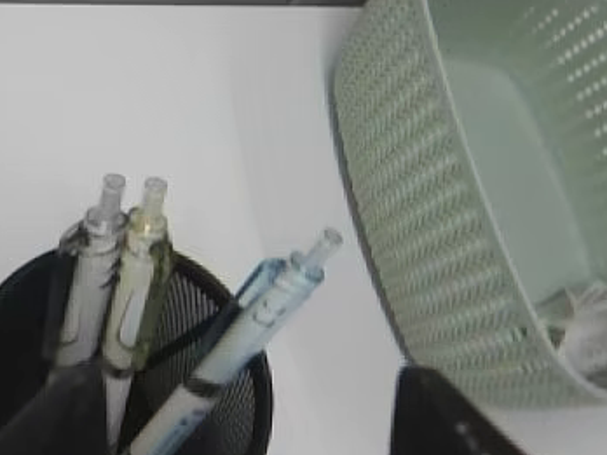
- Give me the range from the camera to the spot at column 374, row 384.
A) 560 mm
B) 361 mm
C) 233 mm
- B
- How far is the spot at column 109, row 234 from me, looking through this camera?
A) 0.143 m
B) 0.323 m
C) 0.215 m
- C
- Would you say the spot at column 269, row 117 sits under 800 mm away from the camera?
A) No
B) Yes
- B
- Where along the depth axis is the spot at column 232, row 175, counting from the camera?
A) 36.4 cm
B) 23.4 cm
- A
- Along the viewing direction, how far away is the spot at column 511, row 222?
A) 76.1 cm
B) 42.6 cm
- B
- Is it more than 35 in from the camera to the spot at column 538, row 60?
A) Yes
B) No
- B
